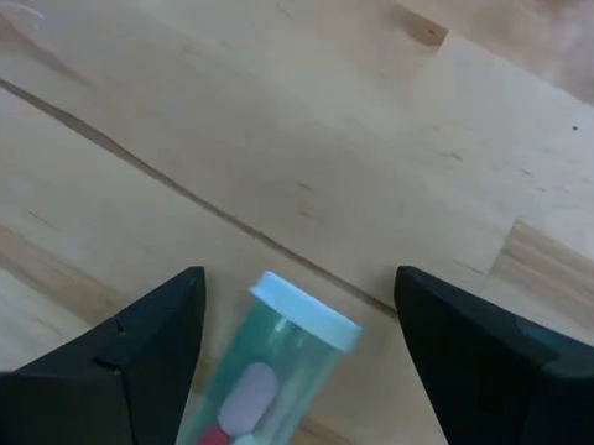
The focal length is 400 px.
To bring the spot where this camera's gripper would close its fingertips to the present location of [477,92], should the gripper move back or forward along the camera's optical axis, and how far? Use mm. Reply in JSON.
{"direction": "forward", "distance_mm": 20}

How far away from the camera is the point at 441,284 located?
9.7cm

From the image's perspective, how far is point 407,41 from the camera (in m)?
0.132

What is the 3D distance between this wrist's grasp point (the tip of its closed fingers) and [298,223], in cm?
2.0

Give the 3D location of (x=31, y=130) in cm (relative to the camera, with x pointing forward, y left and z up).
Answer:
(12.2, 8.5, 2.9)

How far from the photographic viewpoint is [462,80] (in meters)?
0.131

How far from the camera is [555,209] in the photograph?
12.4cm

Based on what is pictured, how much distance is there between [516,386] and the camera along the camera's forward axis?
0.224 feet

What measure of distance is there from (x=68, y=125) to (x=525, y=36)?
151 mm

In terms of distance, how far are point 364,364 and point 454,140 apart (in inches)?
2.87

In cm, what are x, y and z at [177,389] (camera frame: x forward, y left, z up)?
(8.2, 2.5, -3.5)

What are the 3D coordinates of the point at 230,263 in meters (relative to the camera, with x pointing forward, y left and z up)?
(0.117, 0.020, -0.012)

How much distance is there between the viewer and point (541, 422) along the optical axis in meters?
0.064

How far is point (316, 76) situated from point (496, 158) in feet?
0.202

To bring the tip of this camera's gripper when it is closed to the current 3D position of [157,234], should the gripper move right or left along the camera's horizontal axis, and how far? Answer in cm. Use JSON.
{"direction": "left", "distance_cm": 4.5}

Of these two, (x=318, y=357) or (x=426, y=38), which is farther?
(x=426, y=38)

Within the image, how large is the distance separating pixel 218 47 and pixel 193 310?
0.286 feet

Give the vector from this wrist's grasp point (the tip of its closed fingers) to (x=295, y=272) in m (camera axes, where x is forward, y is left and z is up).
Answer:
(0.008, 0.005, 0.003)

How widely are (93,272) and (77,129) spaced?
0.151ft

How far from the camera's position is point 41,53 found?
0.416 feet

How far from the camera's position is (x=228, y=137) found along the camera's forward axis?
124 millimetres

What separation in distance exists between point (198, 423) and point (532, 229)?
11.1 cm

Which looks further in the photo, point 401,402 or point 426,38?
point 426,38

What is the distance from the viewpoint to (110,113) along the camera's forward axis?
0.124 meters
